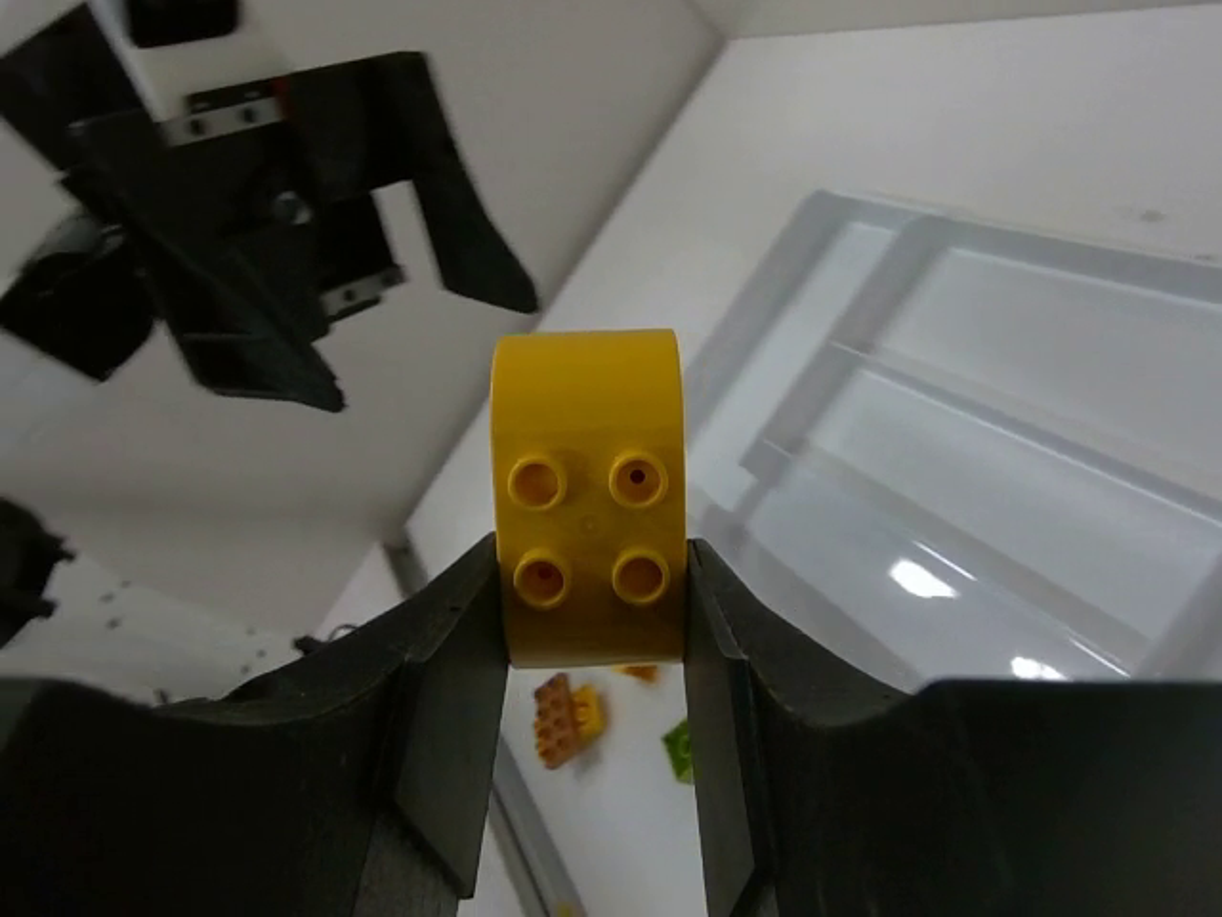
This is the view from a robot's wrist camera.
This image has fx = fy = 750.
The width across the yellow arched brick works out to 0.031 meters.
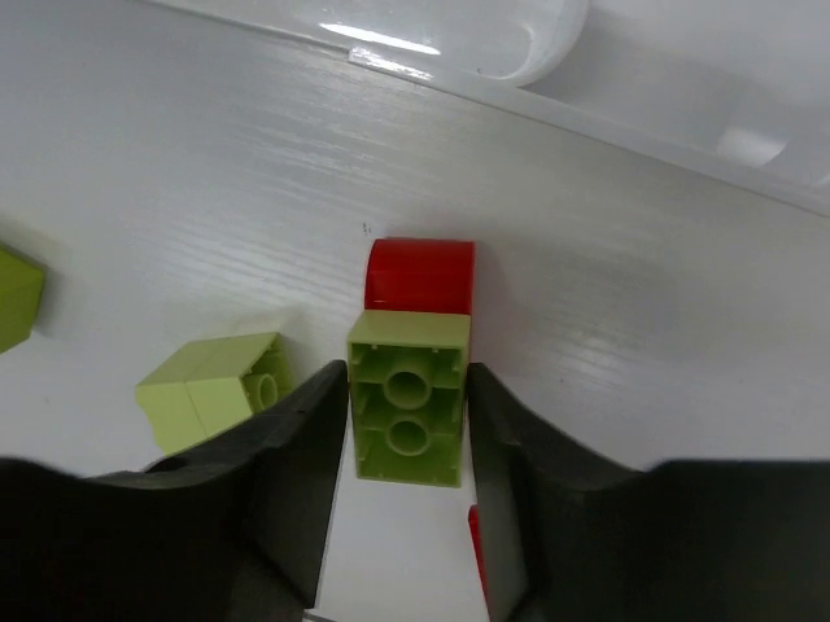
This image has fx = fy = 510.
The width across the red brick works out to 0.022 meters.
